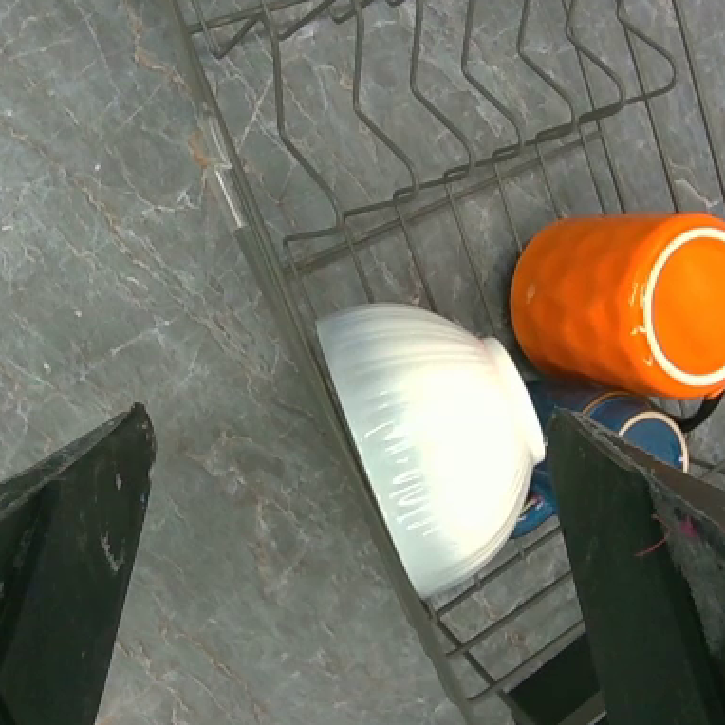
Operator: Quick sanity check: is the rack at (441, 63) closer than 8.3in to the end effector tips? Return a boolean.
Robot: false
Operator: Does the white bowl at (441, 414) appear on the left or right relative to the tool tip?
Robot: right
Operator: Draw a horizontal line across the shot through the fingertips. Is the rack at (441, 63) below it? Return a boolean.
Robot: false
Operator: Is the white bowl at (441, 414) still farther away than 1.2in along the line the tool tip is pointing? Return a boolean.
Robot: true
